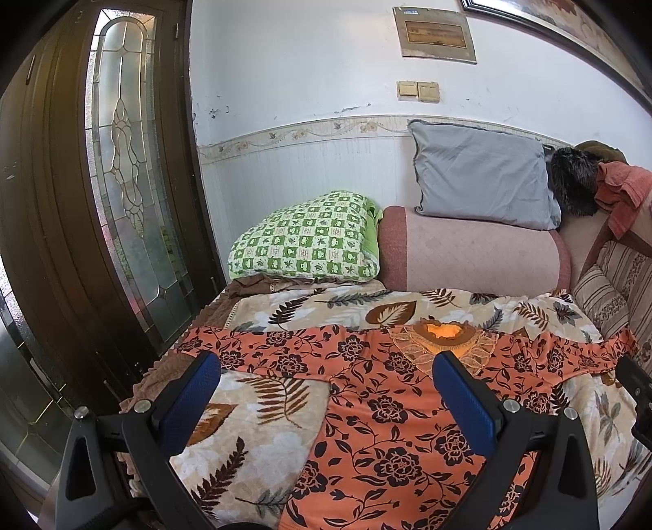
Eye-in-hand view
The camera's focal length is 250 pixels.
The spot at (x=490, y=351) appears at a camera distance of 49.4cm.
Looking through the camera, the spot at (x=232, y=231) is about 130.2cm away.
The spot at (x=266, y=210) appears at a camera distance of 119.2cm.
The spot at (x=212, y=407) sits 42.7cm from the camera.
In this image, the depth of the spot at (x=243, y=132) is roughly 101.1cm.
Measured point to point, the spot at (x=212, y=288) and the spot at (x=266, y=210) are 51.6cm apart.
Looking through the camera, the spot at (x=212, y=288) is about 126.9cm away.
The distance from the camera to the spot at (x=503, y=319) is 58.5cm.
